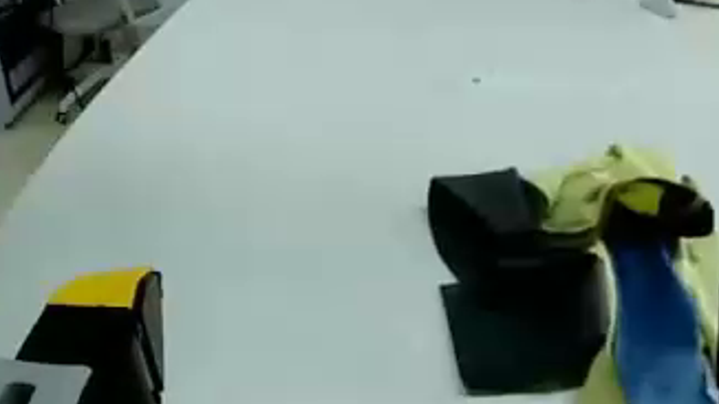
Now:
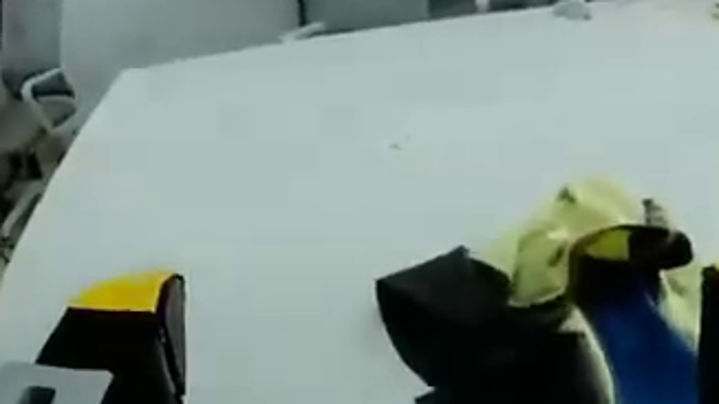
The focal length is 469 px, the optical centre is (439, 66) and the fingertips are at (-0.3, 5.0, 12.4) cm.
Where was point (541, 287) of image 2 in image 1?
[574, 219]
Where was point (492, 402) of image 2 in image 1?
[508, 303]
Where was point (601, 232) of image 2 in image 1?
[638, 182]
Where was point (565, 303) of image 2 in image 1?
[592, 235]
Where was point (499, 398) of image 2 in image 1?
[514, 301]
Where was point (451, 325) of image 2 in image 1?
[489, 230]
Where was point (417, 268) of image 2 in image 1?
[471, 176]
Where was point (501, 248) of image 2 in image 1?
[548, 177]
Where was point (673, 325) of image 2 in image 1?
[682, 282]
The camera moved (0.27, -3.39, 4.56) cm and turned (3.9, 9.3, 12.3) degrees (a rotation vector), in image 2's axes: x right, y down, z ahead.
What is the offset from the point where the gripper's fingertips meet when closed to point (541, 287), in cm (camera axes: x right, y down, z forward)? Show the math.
Same point in image 1: (574, 219)
Lens distortion: too large to triangulate
Estimated depth ≈ 29.6 cm
Right of the camera ≈ 7.1 cm
Down from the camera ≈ 15.4 cm
From the fingertips = (right, down, depth) - fingertips = (7.1, 15.4, 29.6) - (-0.3, 5.0, 12.4) = (7.4, 10.4, 17.2) cm
Would closing now pinch that exact spot? no
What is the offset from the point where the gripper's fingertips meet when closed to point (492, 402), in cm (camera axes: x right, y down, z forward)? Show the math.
Same point in image 1: (508, 303)
Lens distortion: too large to triangulate
Estimated depth ≈ 22.5 cm
Right of the camera ≈ 3.2 cm
Down from the camera ≈ 19.9 cm
From the fingertips = (right, down, depth) - fingertips = (3.2, 19.9, 22.5) - (-0.3, 5.0, 12.4) = (3.5, 14.9, 10.1) cm
Would closing now pinch that exact spot? no
